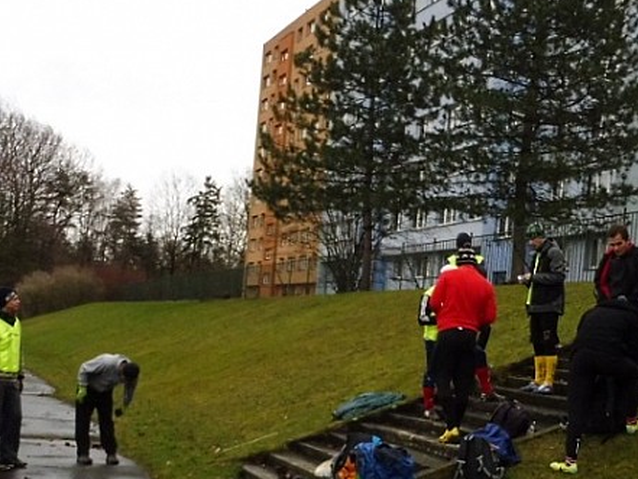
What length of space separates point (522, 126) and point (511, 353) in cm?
1364

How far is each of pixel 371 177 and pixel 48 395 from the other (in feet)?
53.8

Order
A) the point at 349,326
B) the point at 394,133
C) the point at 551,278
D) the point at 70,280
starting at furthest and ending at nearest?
1. the point at 70,280
2. the point at 394,133
3. the point at 349,326
4. the point at 551,278

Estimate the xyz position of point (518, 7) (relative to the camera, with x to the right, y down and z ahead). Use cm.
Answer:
(540, -619, 2615)

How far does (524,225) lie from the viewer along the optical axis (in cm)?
2579

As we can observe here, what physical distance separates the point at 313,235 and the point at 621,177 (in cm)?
1710

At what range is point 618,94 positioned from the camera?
25446mm

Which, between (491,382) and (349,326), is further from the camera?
(349,326)

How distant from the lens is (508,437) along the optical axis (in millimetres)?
8376

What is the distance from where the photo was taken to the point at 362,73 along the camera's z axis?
34.8 meters

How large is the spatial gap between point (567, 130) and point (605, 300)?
731 inches

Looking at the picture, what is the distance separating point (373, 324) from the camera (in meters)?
20.7

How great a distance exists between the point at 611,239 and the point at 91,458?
22.6 ft

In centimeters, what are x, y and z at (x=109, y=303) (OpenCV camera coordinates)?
(-1289, 398, 5872)

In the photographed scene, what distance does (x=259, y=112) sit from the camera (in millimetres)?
81214

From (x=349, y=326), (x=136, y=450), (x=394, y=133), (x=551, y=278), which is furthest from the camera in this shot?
(x=394, y=133)

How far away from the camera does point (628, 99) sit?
2539cm

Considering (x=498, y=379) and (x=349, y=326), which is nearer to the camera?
(x=498, y=379)

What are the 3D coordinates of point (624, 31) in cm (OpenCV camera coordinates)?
(821, -555, 2586)

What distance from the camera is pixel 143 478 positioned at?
10826mm

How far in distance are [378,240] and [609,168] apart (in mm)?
17781

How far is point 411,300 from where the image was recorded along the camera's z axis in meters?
23.0

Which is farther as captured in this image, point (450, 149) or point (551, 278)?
point (450, 149)
